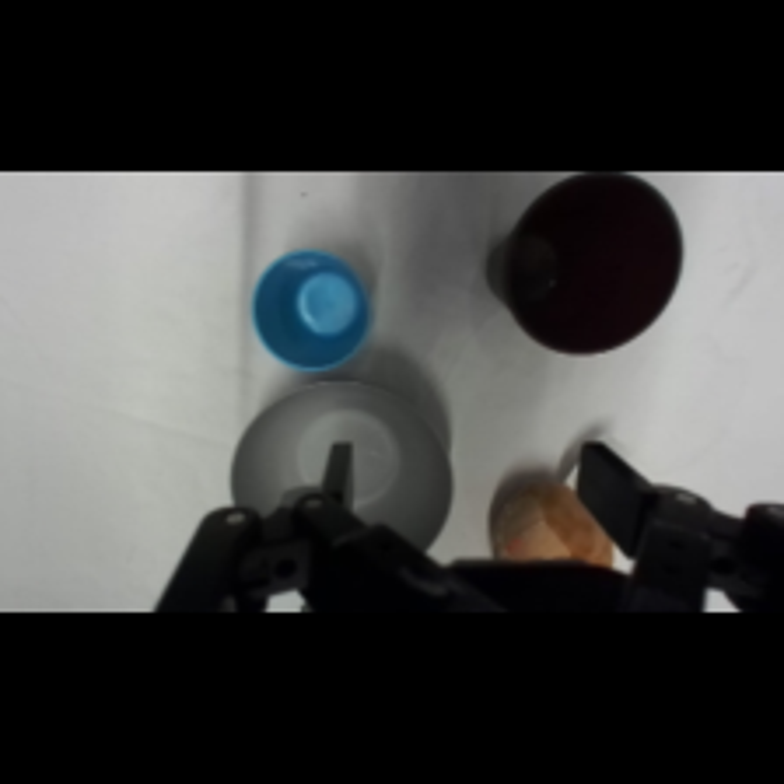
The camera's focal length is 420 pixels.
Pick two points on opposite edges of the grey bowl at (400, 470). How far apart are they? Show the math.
True size ~ 16.4 cm
Edges: (247, 434), (449, 478)
Size in the image = sqrt((449 - 247)**2 + (478 - 434)**2) = 207 px
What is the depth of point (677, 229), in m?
0.218
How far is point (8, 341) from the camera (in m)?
0.374
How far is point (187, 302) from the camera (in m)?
0.362
